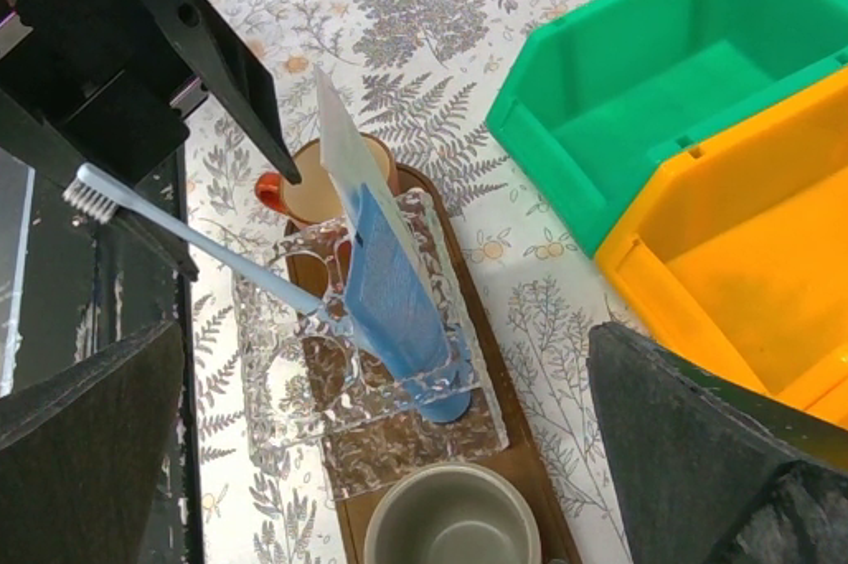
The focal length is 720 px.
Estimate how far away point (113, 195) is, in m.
0.29
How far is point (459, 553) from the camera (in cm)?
30.7
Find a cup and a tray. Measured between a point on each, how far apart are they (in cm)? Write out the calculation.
Cup: pixel (451, 553), depth ≈ 30.7 cm
Tray: pixel (748, 25), depth ≈ 43.5 cm
Gap in the image plane ≈ 33.2 cm
Depth gap = 43.5 − 30.7 = 12.8 cm
Total distance = √(gap in the image plane² + depth gap²) = √(33.2² + 12.8²) = 35.6 cm
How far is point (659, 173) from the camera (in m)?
0.34
